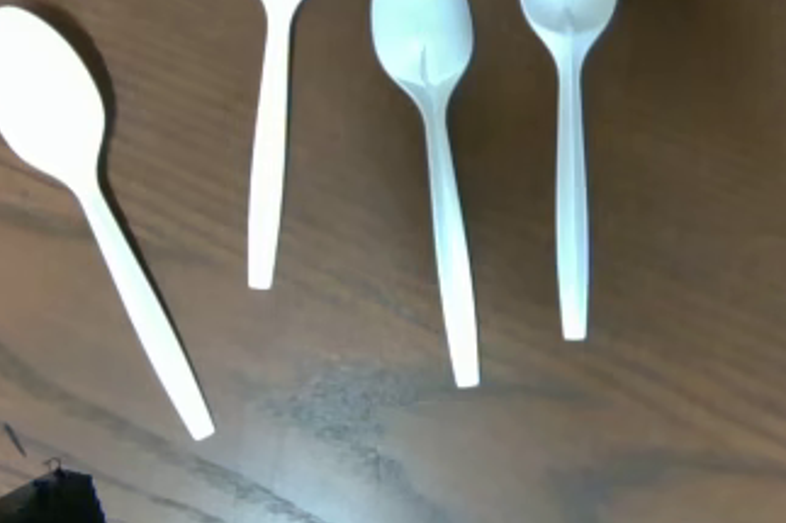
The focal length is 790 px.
Q1. Suppose the white plastic utensil at <422, 25> and the spoon at <37, 86> swapped spots. In the image, which side of the white plastic utensil at <422, 25> would the spoon at <37, 86> then be on: left or right?
A1. Right.

Q2. Suppose wrapping paper unrolled sideways across the frame reached the white plastic utensil at <422, 25> first and the spoon at <37, 86> second. Which edge, right or left, did it start at?
A2. Right.

